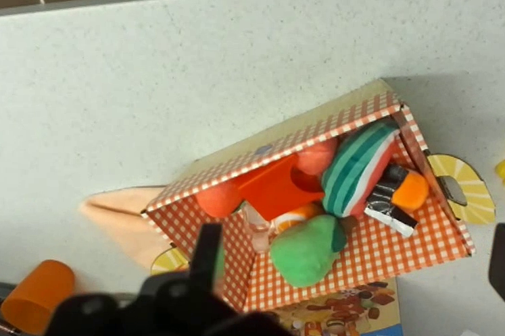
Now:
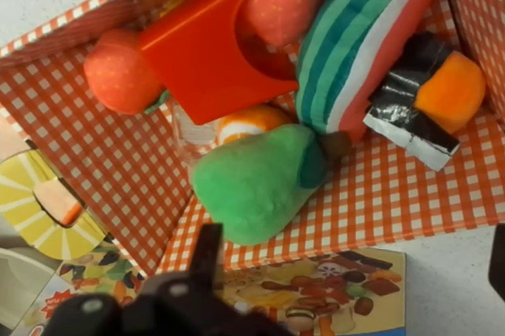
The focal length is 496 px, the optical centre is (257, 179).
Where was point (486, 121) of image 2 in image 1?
[431, 201]
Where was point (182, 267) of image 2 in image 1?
[262, 304]
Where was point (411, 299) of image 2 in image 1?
[402, 304]
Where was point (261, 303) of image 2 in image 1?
[309, 320]
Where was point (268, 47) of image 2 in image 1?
[307, 177]
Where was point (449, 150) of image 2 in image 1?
[413, 225]
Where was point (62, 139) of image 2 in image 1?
[187, 238]
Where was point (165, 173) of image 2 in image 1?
[240, 245]
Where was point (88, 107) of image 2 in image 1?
[197, 216]
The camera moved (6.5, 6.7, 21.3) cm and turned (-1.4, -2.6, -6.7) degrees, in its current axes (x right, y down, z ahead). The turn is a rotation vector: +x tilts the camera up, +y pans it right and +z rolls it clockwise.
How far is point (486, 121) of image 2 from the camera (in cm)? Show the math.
Same point in image 1: (431, 201)
Lens distortion: small
With the camera's turn undone = (431, 201) rotated by (1.4, 2.6, 6.7) degrees = (453, 211)
Shift in y = 211 - 121 = 90 px
Pixels from centre = 211 - 179 = 32 px
Depth = (focal length × move down - pixels from centre × move ahead) / shift = (496 × 6.7 - 32 × 21.3) / 90 = (3323.2 - 681.6) / 90 = 2641.6 / 90 = 29.4 cm
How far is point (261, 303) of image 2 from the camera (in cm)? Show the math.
Same point in image 1: (309, 320)
Lens distortion: small
With the camera's turn undone = (309, 320) rotated by (1.4, 2.6, 6.7) degrees = (315, 314)
Shift in x = 315 - 261 = 54 px
Pixels from centre = 315 - 257 = 58 px
Depth = (focal length × move right - pixels from centre × move ahead) / shift = (496 × 6.5 - 58 × 21.3) / 54 = (3224 - 1235.4) / 54 = 1988.6 / 54 = 36.8 cm
